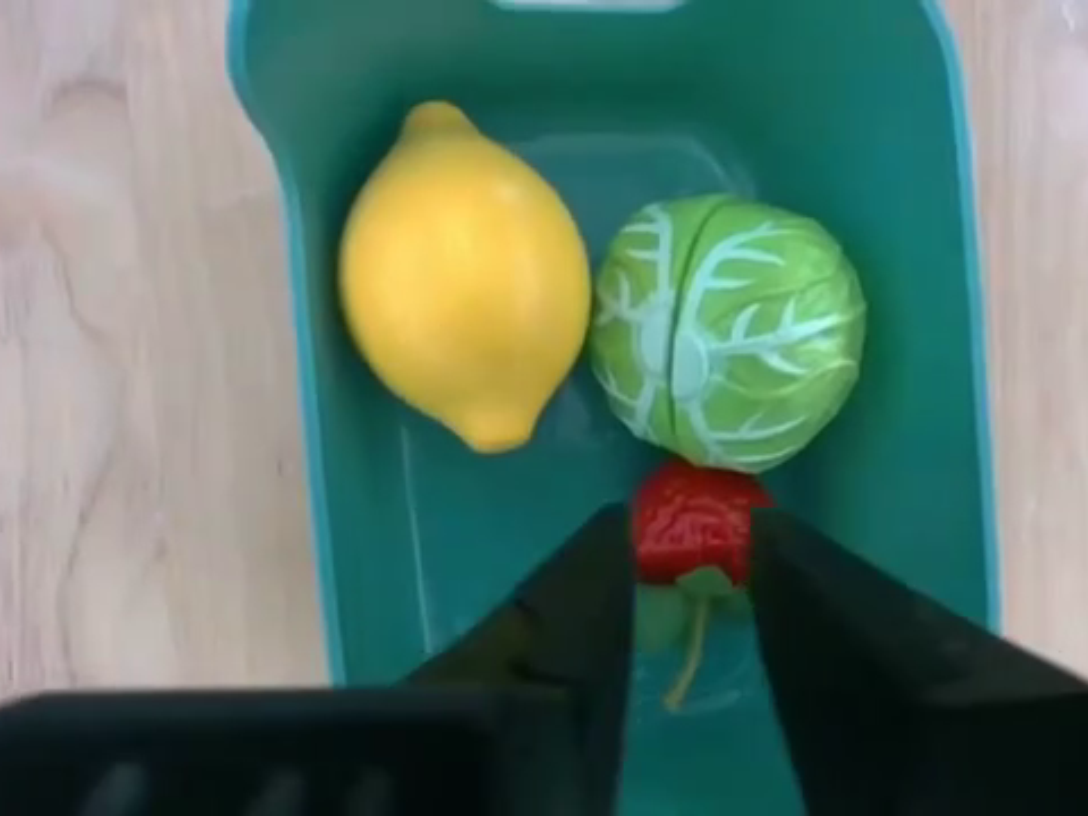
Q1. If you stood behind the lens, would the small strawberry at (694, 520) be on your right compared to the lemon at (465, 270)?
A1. Yes.

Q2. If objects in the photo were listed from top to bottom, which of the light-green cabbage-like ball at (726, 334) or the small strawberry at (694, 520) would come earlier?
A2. The light-green cabbage-like ball.

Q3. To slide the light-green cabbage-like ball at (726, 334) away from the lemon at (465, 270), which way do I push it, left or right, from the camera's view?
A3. Right.

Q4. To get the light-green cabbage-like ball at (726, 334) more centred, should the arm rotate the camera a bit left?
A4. No.

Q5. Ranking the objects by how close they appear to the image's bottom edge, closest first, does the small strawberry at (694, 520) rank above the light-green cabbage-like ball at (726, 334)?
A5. Yes.

